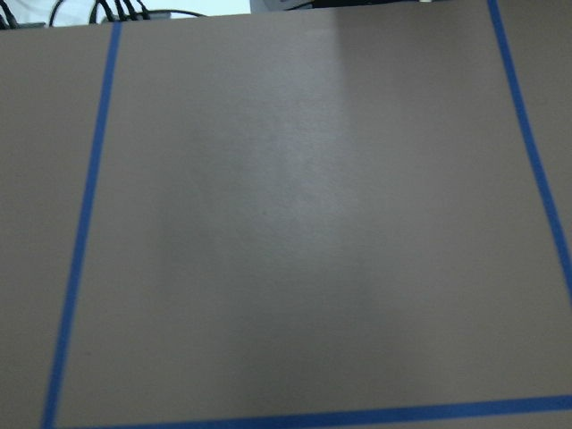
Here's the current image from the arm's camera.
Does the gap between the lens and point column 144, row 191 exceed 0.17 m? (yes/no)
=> yes
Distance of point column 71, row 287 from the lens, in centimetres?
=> 33.5 cm
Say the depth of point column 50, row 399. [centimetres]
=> 30.3 cm
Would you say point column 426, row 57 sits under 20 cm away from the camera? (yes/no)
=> no
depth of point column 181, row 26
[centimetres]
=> 44.0 cm
